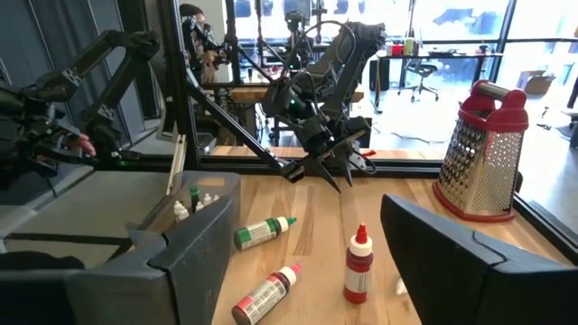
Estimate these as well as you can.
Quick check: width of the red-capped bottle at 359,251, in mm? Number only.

30

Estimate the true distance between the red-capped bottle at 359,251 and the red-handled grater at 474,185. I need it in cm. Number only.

31.6

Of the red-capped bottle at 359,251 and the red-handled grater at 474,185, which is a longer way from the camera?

red-handled grater

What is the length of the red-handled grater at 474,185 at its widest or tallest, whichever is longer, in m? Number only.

0.253

